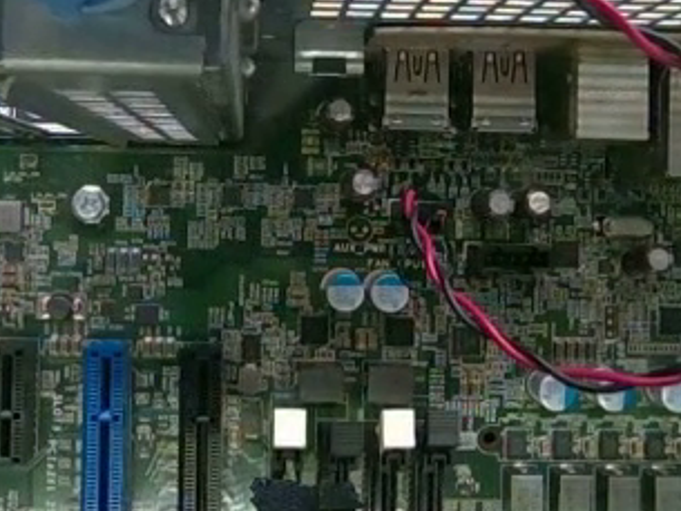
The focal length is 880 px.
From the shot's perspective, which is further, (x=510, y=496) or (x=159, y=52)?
(x=510, y=496)

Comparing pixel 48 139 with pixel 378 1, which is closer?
pixel 378 1

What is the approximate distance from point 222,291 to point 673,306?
0.329 ft

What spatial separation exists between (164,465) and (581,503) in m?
0.09

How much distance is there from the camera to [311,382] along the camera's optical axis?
0.19m

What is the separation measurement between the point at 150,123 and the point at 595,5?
7.6 centimetres

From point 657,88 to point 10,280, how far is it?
0.460 ft

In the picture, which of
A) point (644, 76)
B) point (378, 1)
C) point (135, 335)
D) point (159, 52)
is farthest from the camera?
point (135, 335)

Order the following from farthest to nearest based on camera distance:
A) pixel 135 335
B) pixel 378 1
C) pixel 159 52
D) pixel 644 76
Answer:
pixel 135 335, pixel 644 76, pixel 378 1, pixel 159 52

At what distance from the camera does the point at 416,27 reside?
0.16m

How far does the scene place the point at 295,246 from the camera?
0.20m

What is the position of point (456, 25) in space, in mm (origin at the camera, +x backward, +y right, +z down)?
(-159, 21, -42)

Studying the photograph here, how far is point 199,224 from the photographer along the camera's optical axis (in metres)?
0.19

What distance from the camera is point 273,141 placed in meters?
0.19

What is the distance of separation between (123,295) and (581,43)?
0.11m

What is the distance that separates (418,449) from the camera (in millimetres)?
192

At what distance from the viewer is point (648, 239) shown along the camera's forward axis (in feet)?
0.66

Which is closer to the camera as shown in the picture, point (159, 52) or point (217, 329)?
point (159, 52)

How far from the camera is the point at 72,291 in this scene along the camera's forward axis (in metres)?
0.19

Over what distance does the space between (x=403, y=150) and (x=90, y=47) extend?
4.69 inches

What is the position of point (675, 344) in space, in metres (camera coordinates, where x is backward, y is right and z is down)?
(-0.204, 0.074, 0.019)

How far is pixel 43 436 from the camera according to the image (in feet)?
0.63

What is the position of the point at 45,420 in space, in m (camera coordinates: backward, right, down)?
(-0.191, -0.065, 0.036)
